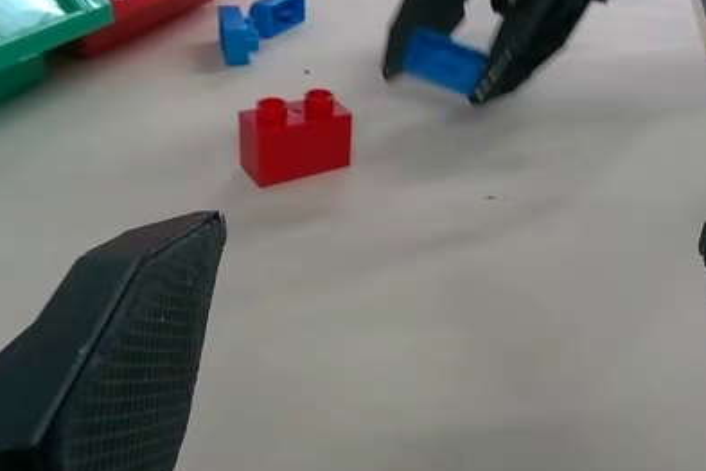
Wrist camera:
* **the blue block seen at (439, 60) longest visible dimension (centimeters):** 3.2
* **depth of the red block seen at (291, 139) (centimeters):** 21.8
* **the blue block seen at (439, 60) width (real) (centimeters):** 1.7
* **width across the red block seen at (291, 139) (centimeters):** 3.4
